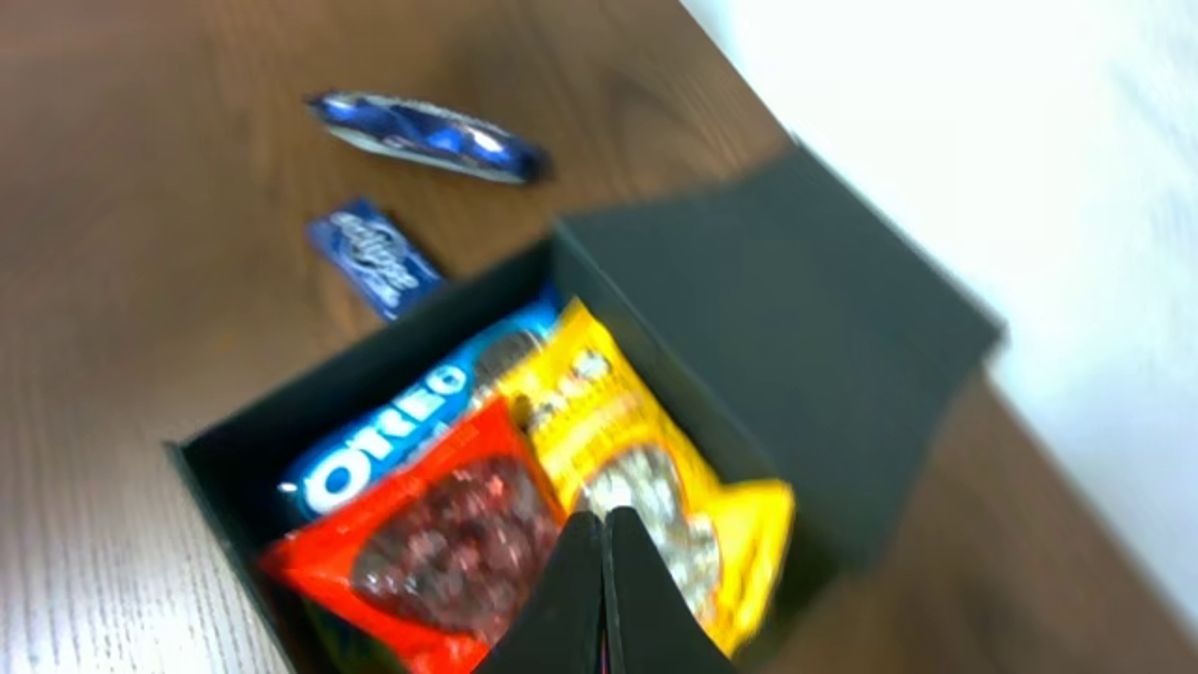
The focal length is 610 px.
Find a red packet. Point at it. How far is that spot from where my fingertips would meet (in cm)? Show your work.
Where the fingertips would meet: at (592, 557), depth ≈ 9.5 cm
Red packet: at (418, 562), depth ≈ 21.0 cm
Ahead = object depth − fingertip depth = 21.0 − 9.5 = 11.5 cm
Right of the fingertips ≈ -6.0 cm
Down from the fingertips ≈ 4.4 cm
Straight-line distance = √(ahead² + right² + down²) = √(11.5² + (-6.0)² + 4.4²) = 13.7 cm
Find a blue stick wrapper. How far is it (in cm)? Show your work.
Location: (360, 240)
Edges: (349, 278), (398, 233)
Size in the image = √((398 − 349)² + (278 − 233)²) = 67 px
True size ≈ 3.7 cm
Distance from the camera = focal length × true size ÷ size in the image = 610 × 3.7 ÷ 67 = 33.7 cm
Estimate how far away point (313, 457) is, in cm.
24.8
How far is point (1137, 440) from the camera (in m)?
0.342
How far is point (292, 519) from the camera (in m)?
0.240
